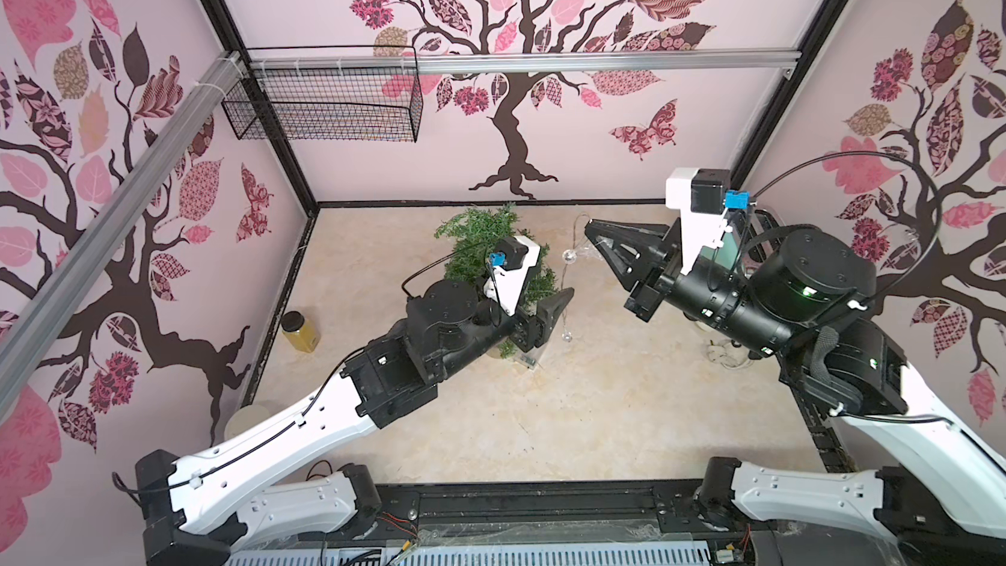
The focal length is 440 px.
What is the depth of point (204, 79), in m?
0.826
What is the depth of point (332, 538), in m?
0.724
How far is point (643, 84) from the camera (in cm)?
102.9
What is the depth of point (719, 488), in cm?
65.4
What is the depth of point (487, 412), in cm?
87.2
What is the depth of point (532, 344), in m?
0.547
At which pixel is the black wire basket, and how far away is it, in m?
(323, 94), 0.971 m
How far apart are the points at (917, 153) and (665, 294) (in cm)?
64.4
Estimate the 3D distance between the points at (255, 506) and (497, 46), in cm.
89.5
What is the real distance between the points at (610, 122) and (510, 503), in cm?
87.3
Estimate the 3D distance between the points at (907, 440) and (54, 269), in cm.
94.3
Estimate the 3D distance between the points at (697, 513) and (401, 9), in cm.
108.0
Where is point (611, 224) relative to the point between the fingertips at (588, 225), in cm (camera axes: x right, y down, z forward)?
2.1, -0.1, -1.6
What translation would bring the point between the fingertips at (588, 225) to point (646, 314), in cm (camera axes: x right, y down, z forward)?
4.5, 8.6, -4.8
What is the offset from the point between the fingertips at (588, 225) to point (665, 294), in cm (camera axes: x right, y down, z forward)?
5.5, 6.5, -7.2
